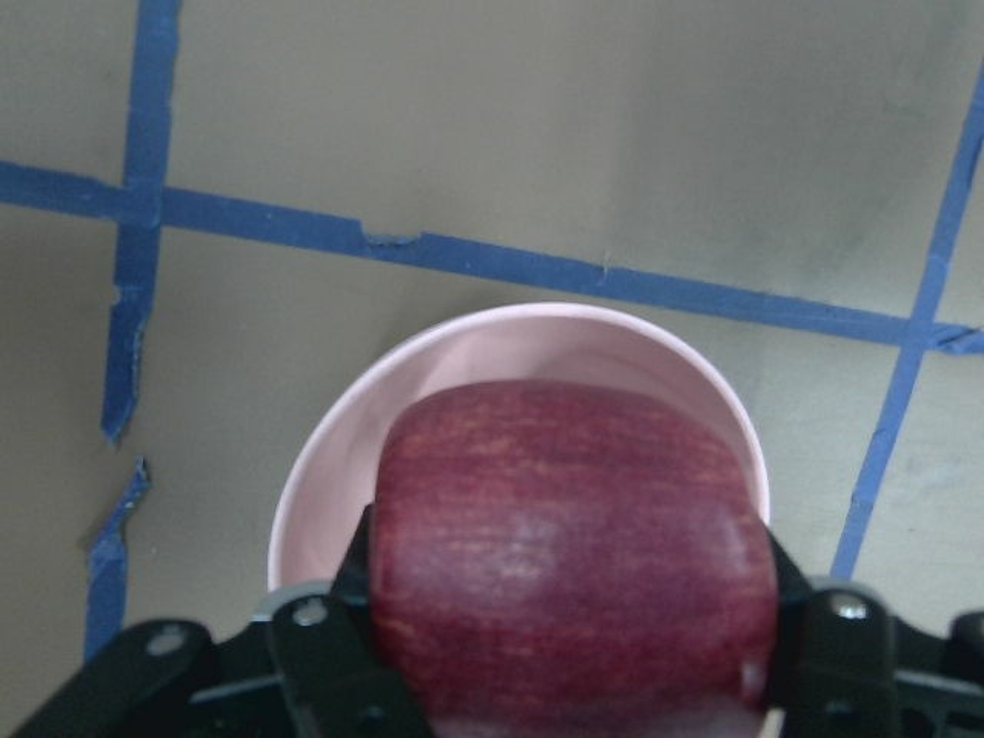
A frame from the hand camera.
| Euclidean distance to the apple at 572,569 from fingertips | 0.05 m |
